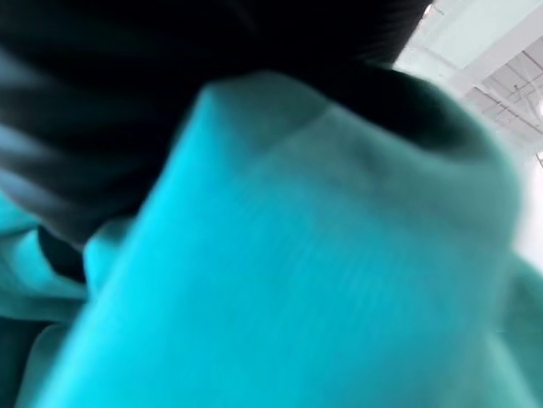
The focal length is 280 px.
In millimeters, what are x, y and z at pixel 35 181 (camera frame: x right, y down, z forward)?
(-60, -6, 68)

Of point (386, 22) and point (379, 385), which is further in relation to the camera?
point (386, 22)

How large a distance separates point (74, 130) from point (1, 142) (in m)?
0.018

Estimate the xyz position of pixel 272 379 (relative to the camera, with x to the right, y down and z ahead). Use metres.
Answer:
(0.000, 0.030, 0.047)

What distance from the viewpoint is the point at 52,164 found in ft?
0.211

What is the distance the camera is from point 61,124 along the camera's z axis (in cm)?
6.0

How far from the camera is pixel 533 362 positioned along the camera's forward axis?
6.5 cm

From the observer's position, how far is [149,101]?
0.062 meters

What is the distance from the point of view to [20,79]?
5.2 centimetres

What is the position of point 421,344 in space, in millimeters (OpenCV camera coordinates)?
(28, 26, 53)

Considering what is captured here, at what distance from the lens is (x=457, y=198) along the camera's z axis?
6.2cm

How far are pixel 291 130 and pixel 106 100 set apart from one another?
0.131 feet

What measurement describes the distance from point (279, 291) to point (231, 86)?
45mm

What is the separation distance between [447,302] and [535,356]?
1.20 inches

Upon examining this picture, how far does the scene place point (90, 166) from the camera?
67 mm

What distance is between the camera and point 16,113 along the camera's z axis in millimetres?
57

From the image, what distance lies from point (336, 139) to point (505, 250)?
4.4 cm

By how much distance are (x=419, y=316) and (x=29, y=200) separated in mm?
97

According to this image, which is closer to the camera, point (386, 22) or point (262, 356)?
point (262, 356)

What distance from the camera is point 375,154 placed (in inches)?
2.51
